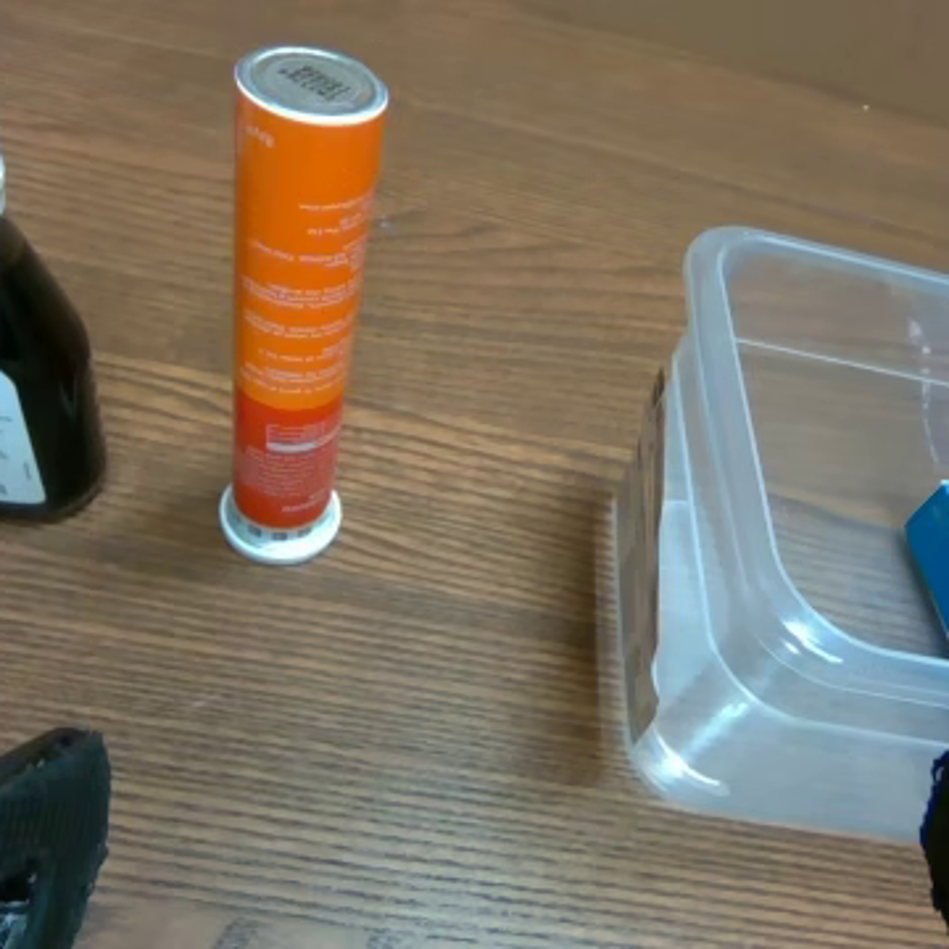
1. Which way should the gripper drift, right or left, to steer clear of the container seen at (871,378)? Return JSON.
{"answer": "left"}
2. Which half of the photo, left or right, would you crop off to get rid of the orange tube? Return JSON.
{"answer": "left"}
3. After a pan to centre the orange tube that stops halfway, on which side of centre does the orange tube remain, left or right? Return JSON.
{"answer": "left"}
